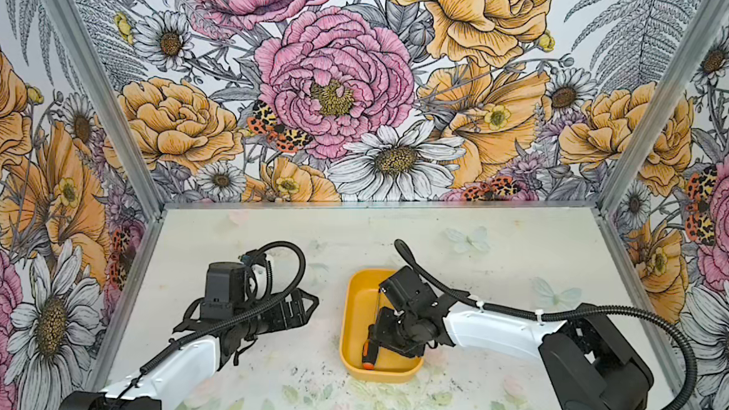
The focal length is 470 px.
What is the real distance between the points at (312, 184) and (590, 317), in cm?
83.3
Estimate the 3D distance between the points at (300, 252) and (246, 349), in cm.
19.3
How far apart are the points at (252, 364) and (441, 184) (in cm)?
65.0
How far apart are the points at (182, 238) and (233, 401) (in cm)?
45.6
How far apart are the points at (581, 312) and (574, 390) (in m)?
0.089
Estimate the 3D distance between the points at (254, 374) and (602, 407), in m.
0.648
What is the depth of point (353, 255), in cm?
112.9
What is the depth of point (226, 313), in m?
0.712
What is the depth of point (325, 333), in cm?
99.7
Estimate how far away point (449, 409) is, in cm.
89.9
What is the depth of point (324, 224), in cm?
120.5
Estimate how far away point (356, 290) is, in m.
1.035
